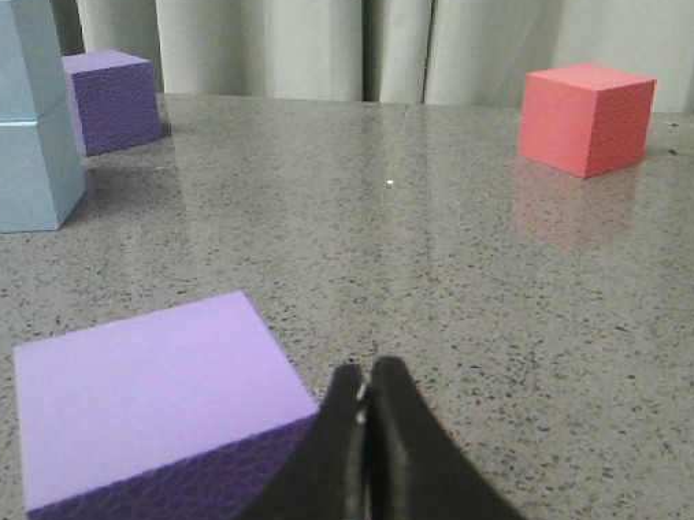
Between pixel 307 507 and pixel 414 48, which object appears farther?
pixel 414 48

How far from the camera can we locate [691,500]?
0.681 feet

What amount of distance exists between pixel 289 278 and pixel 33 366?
168 millimetres

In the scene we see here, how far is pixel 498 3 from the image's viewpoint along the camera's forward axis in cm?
57.6

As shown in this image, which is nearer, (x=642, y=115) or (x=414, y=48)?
(x=642, y=115)

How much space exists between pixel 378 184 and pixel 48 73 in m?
0.203

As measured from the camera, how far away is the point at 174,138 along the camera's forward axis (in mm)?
527

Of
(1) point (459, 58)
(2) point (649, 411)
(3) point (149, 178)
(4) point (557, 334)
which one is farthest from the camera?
(1) point (459, 58)

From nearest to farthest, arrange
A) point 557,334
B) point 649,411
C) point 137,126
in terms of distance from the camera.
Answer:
point 649,411 < point 557,334 < point 137,126

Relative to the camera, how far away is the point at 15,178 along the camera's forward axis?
36.5 centimetres

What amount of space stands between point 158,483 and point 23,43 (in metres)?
0.278

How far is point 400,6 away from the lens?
583 mm

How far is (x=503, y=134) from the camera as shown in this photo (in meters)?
0.534

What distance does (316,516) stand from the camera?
0.237 feet

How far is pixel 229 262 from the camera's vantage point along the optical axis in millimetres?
348

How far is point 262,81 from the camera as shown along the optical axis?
66.4 cm

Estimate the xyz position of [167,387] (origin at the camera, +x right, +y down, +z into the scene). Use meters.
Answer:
(-0.042, 0.030, 0.163)

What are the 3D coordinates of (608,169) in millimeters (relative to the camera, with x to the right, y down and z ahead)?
(179, -62, 456)

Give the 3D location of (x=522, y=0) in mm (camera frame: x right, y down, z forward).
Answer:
(154, -228, 581)

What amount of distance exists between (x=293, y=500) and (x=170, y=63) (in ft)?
2.082

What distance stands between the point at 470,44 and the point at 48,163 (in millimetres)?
375

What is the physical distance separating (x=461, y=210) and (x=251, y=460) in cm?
27.7
